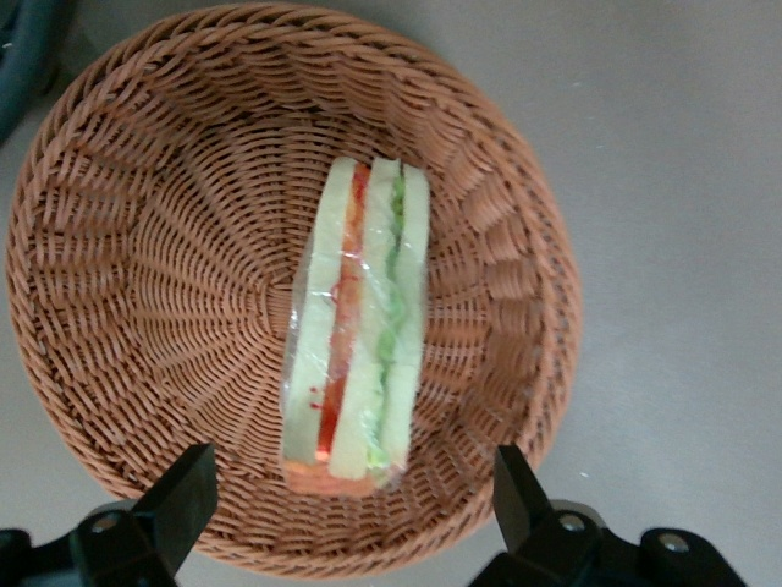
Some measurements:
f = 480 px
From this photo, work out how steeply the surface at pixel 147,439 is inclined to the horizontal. Approx. 59°.
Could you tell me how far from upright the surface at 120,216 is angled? Approx. 35°.
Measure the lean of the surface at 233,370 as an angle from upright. Approx. 88°.
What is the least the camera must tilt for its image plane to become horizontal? Approx. 16°.
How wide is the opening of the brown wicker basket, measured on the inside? Approx. 0.27 m.
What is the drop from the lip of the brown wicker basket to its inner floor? Approx. 0.04 m.
